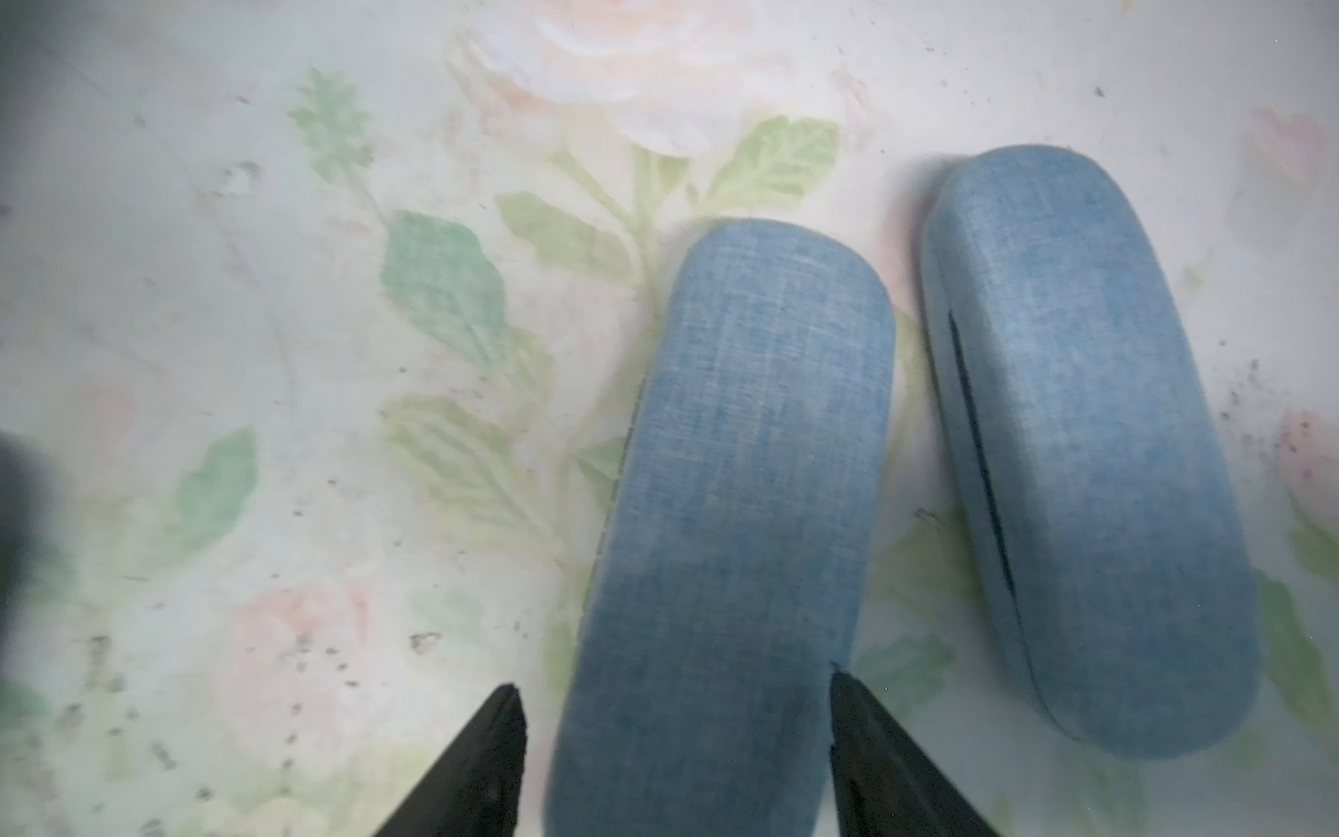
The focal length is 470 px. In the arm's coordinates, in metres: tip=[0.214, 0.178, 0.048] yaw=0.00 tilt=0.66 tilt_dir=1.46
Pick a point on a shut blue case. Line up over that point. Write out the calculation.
Shut blue case: at (732, 470)
Where the gripper would land: (671, 688)
Offset right in the image ≈ 0.015 m
Offset up in the image ≈ 0.044 m
Image right, in the arm's axes = (cos(yaw), sin(yaw)) = (cos(0.00), sin(0.00)) = (1.000, 0.000)
Image up, in the arm's axes = (-sin(yaw), cos(yaw)) = (0.000, 1.000)
Move = offset right · image right + offset up · image up = 0.015 · (1.000, 0.000) + 0.044 · (0.000, 1.000) = (0.015, 0.044) m
Target = tip + move = (0.214, 0.178) + (0.015, 0.044) = (0.229, 0.222) m
Length of the move = √(0.015² + 0.044²) = 0.046 m
Lined up to begin with (within 0.02 m)? 0.046 ≥ 0.02, so no
